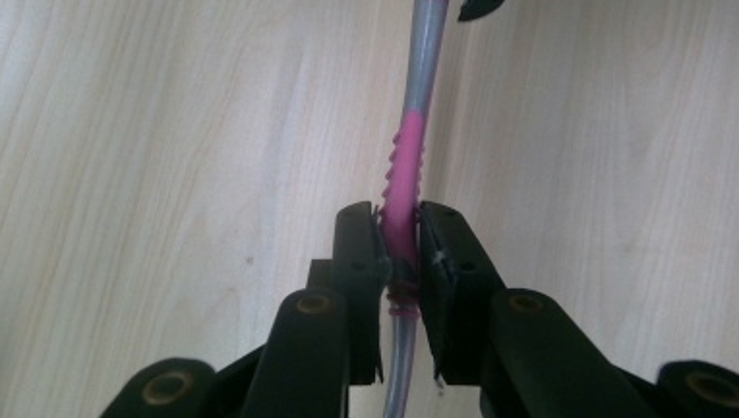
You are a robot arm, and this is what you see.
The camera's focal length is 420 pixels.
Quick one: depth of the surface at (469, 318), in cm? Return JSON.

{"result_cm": 7.8}

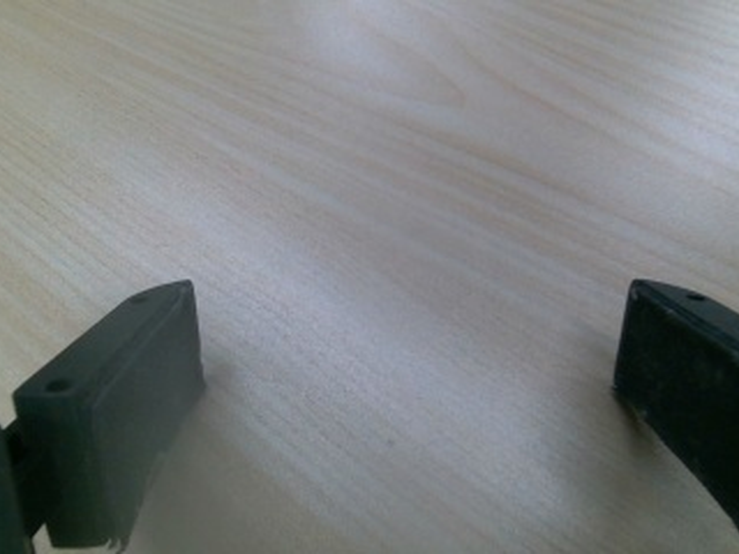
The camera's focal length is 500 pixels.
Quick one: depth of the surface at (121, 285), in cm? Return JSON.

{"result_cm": 11.4}

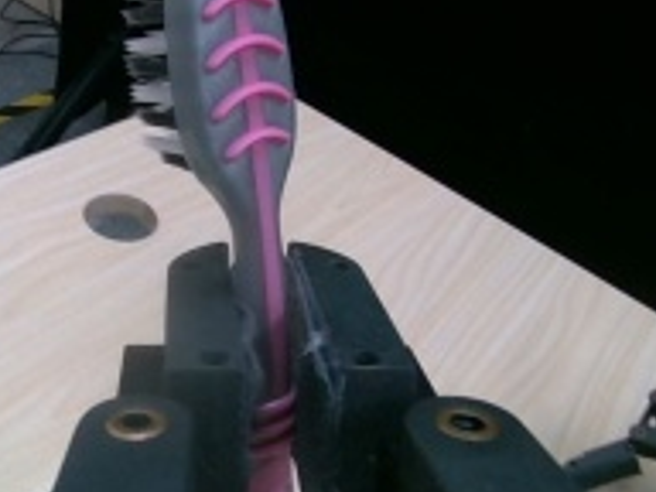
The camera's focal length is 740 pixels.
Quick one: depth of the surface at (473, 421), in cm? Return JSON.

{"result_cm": 7.7}

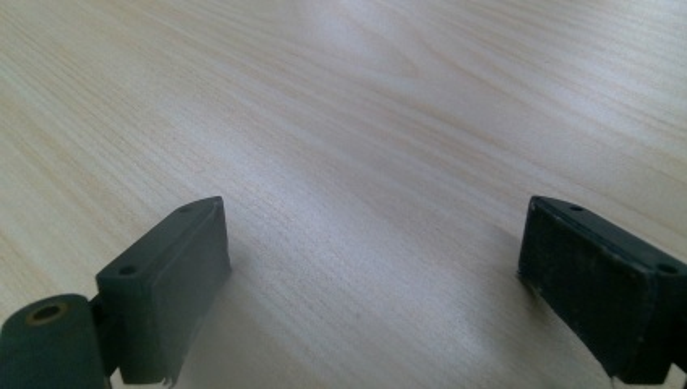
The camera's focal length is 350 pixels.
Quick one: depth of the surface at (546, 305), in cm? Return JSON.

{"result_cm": 9.7}

